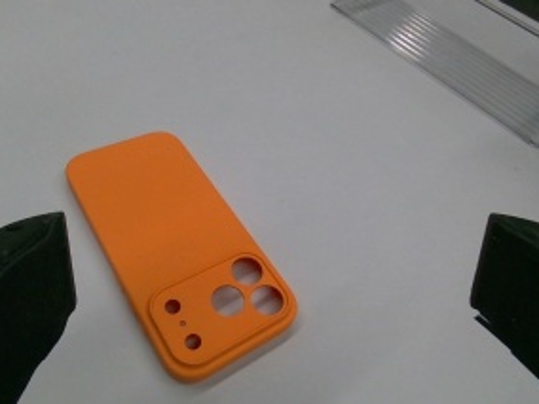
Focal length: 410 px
From the image, the width of the flat orange silicone phone case is estimated at 0.074 m.
